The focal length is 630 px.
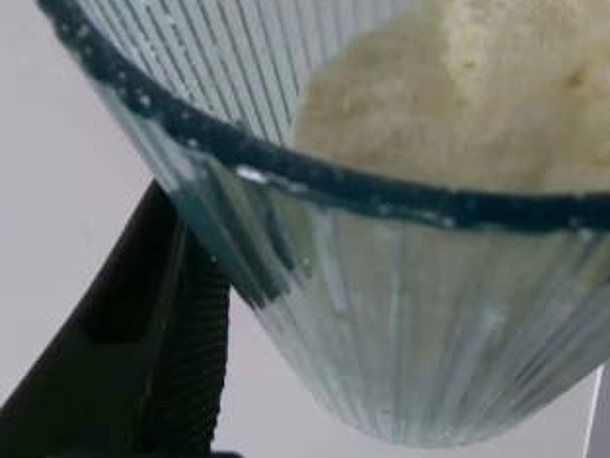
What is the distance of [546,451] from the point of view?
63.7cm

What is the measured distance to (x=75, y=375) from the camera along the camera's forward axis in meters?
0.078

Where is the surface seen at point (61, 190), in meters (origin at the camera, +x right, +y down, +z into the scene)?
(-0.156, -0.026, 0.428)

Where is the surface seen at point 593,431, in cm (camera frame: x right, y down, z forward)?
(28.3, 19.9, 60.3)

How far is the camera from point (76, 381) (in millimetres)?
77

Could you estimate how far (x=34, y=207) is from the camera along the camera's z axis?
433 mm

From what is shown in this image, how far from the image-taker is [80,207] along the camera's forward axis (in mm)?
436

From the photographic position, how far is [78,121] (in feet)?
1.320

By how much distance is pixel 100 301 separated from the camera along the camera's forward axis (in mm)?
86

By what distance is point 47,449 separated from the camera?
71 millimetres

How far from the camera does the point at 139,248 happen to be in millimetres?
93

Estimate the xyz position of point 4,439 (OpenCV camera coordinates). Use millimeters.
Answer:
(-32, 22, 73)
